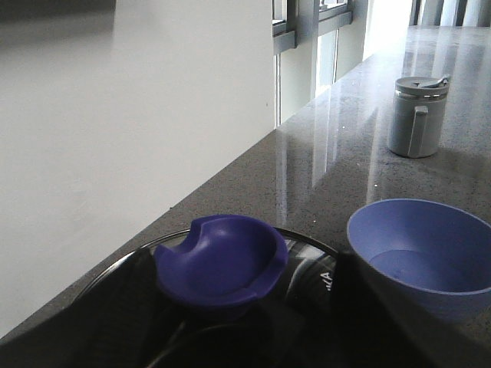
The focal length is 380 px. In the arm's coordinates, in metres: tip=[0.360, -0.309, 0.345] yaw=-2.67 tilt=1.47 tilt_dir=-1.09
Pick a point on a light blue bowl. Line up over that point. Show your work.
Light blue bowl: pixel (423, 251)
Going straight down, the gripper lands: below the picture
Offset right in the picture ≈ 0.191 m
Offset up in the picture ≈ 0.255 m
Picture right, in the arm's axes = (cos(yaw), sin(yaw)) = (cos(-2.67), sin(-2.67)) = (-0.891, -0.454)
Picture up, in the arm's axes = (-sin(yaw), cos(yaw)) = (0.454, -0.891)
Move = offset right * picture right + offset up * picture up = 0.191 * (-0.891, -0.454) + 0.255 * (0.454, -0.891) = (-0.054, -0.314) m
Target = tip + move = (0.360, -0.309) + (-0.054, -0.314) = (0.306, -0.623) m
Length of the move = sqrt((-0.054)^2 + (-0.314)^2) = 0.319 m
Lined up before moving (within 0.02 m)? 0.319 >= 0.02, so no
